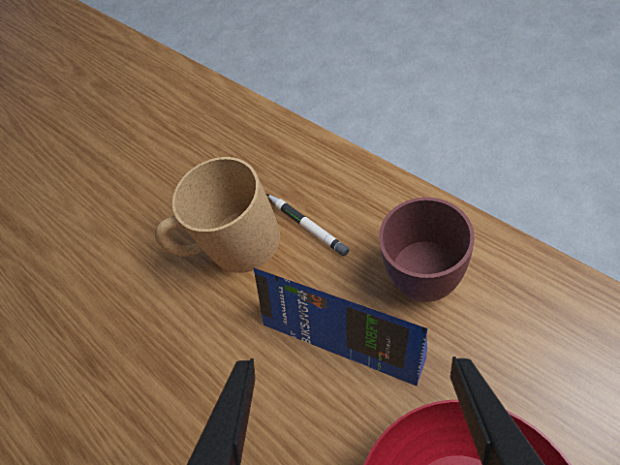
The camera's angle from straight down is 33°.
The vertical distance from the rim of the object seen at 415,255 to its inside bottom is 6 cm.
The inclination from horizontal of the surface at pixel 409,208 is 88°.
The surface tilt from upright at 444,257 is 90°.
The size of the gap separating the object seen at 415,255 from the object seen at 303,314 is 4 cm.
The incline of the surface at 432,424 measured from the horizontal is 58°.
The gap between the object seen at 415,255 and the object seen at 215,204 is 10 cm.
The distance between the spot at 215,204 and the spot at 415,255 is 19 cm.
